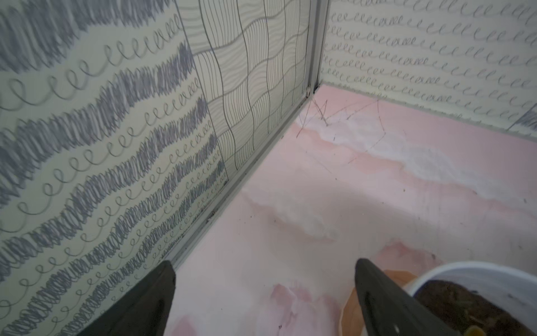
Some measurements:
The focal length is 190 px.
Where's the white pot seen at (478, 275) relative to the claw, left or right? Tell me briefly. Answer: Should be right.
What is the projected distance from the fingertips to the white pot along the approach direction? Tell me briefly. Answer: 1.6 centimetres more.
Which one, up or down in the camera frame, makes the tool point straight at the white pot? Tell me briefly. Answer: Down from the camera's view.
